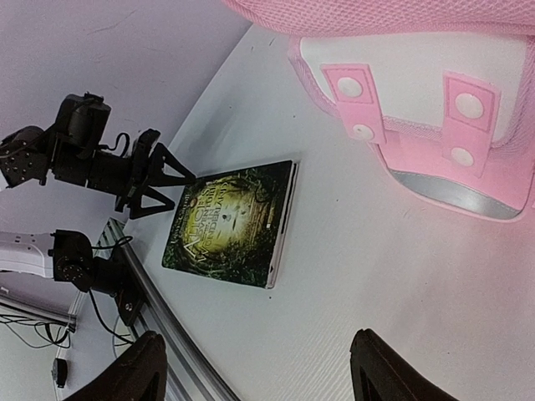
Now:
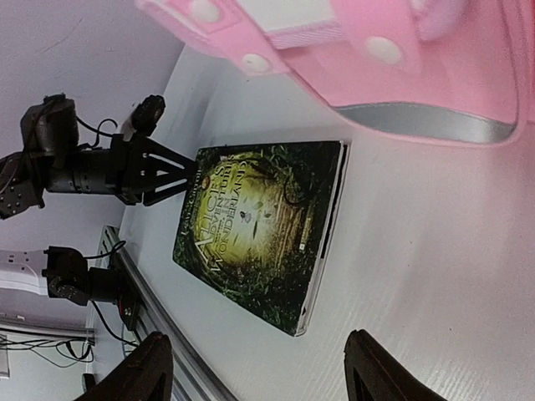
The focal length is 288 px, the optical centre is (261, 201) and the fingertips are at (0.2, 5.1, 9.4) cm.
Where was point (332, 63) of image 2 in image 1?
[409, 145]
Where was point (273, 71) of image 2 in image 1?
[370, 140]
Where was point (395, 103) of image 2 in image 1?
[434, 177]
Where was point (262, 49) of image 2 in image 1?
[374, 125]
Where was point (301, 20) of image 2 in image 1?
[415, 118]
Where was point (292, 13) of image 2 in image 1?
[412, 113]
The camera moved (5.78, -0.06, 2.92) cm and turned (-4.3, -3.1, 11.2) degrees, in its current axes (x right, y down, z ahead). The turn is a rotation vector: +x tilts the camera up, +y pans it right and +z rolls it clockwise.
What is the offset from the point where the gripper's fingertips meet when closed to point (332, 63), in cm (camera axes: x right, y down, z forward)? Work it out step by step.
In image 1: (409, 145)
Lens distortion: too large to triangulate
Depth by eye ≈ 11.9 cm
Right of the camera ≈ 3.2 cm
Down from the camera ≈ -6.3 cm
From the fingertips = (right, down, depth) - fingertips = (3.2, -6.3, 11.9) - (0.2, 5.1, 9.4) = (3.0, -11.4, 2.5) cm
If I closed now, would that point be between the fingertips? no
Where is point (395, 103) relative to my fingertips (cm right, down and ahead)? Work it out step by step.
In image 1: (434, 177)
Lens distortion: too large to triangulate
Depth by eye ≈ 13.8 cm
Right of the camera ≈ 7.2 cm
Down from the camera ≈ -5.3 cm
From the fingertips = (right, down, depth) - fingertips = (7.2, -5.3, 13.8) - (0.2, 5.1, 9.4) = (7.0, -10.4, 4.4) cm
If I closed now, would that point be between the fingertips? no
